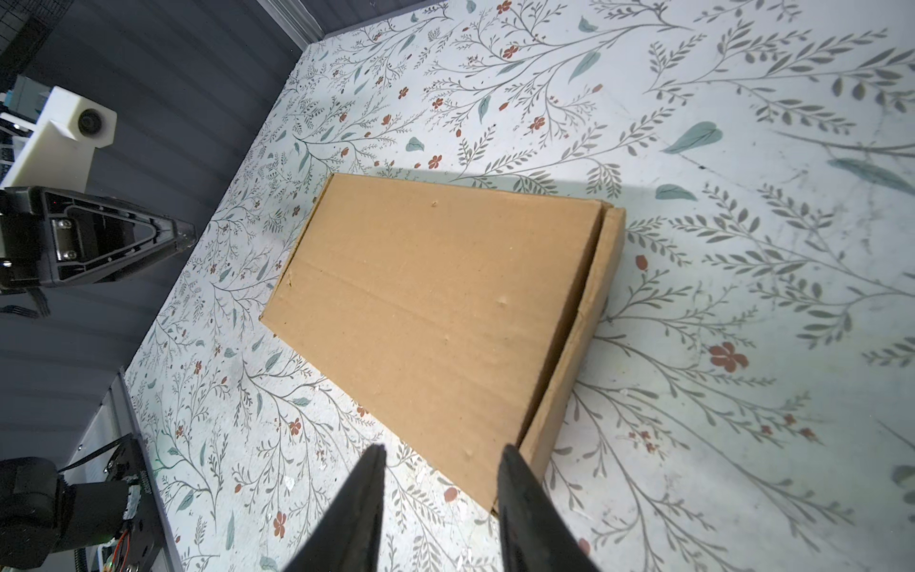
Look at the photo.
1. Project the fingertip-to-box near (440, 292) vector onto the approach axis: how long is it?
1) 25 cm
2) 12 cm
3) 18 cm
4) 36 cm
2
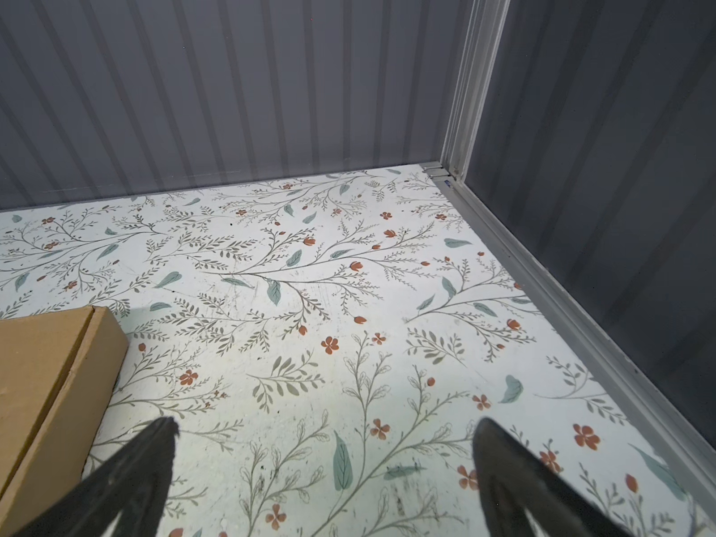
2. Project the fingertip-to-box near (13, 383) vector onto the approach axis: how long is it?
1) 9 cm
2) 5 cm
1
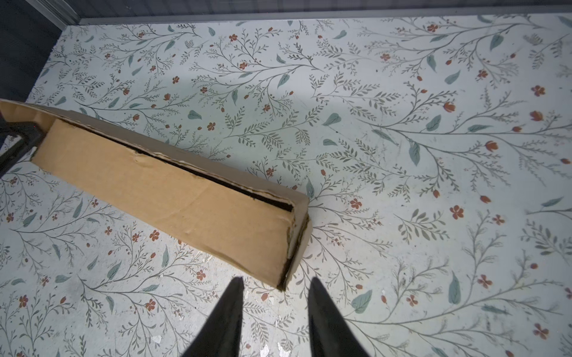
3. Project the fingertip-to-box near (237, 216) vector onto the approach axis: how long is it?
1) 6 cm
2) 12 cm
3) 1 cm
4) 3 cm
1
